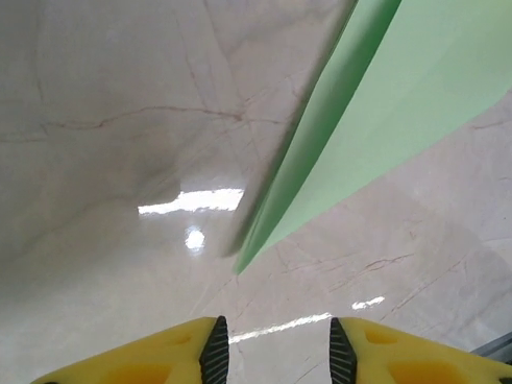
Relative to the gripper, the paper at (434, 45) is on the right.
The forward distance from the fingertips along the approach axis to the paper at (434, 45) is 8.5 cm.
